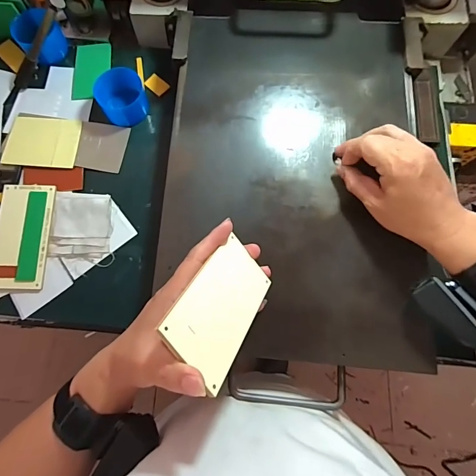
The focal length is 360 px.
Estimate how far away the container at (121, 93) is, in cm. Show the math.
Edge pixels: (120, 67), (120, 127)
True span ≈ 8.4 cm
Span in pixels = 127 − 67 = 60 px
Distance from the camera = focal length × true span / span in pixels = 360 × 8.4 / 60 = 50.4 cm
